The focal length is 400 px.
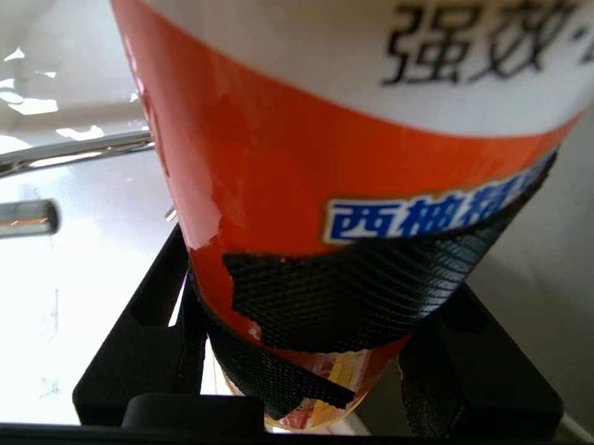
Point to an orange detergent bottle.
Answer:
(333, 154)

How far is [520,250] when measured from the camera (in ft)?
1.467

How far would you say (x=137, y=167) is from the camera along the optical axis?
51.2 centimetres

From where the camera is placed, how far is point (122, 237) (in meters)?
0.550

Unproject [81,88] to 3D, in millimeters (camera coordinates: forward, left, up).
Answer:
(426, 239, 150)

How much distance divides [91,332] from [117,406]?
0.625m

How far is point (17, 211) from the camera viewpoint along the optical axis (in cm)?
23.3

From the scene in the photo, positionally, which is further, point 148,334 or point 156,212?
point 156,212

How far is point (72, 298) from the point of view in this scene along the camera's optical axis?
0.553m

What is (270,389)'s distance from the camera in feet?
0.308

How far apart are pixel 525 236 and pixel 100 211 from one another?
1.647 ft

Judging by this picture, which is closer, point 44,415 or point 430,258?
point 430,258

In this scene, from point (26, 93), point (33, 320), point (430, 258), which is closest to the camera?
point (430, 258)

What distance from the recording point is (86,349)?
2.009ft

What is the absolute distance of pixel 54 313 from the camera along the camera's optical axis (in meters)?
0.548

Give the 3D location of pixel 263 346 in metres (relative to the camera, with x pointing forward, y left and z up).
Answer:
(0.082, 0.007, -0.025)

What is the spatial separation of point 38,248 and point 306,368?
1.725 feet
